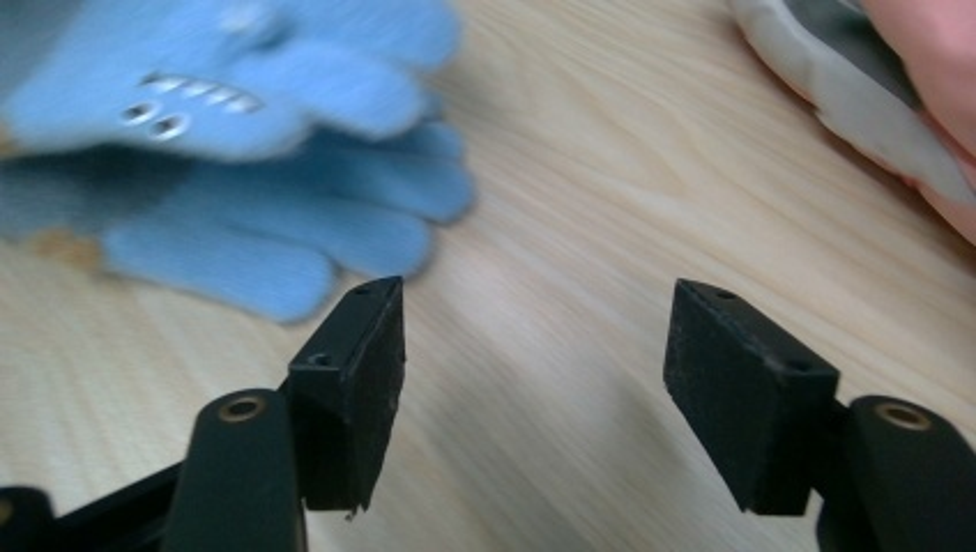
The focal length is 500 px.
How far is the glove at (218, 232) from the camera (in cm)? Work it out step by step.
True size ~ 12.9 cm
Opposite edges: (32, 248), (461, 212)
Size in pixels = sqrt((461 - 32)**2 + (248 - 212)**2) = 431 px
Depth = focal length * true size / size in pixels = 500 * 12.9 / 431 = 15.0 cm
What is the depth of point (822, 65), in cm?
14.8
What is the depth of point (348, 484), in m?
0.07
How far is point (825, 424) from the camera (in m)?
0.07
